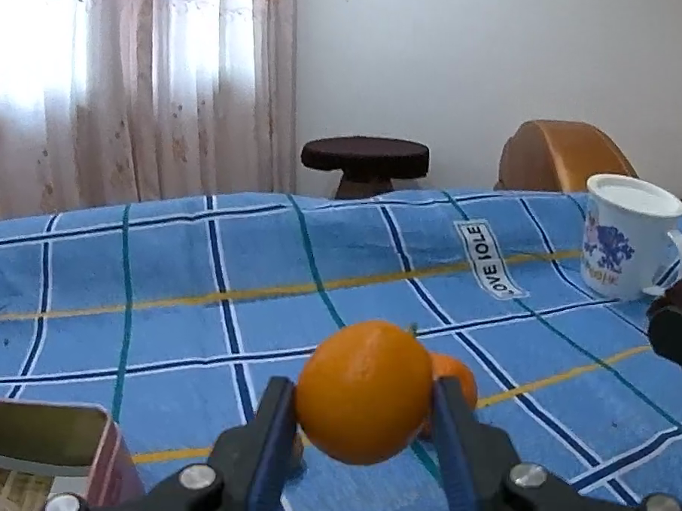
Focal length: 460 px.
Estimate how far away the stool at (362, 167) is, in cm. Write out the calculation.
Actual size: about 54.7 cm
Opposite edges: (309, 167), (428, 167)
Apparent size = 428 - 309 = 119 px
Distance = focal length * actual size / apparent size = 460 * 54.7 / 119 = 211.4 cm
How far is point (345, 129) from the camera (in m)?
2.50
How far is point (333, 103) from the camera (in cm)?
245.4
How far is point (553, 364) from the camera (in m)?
0.29
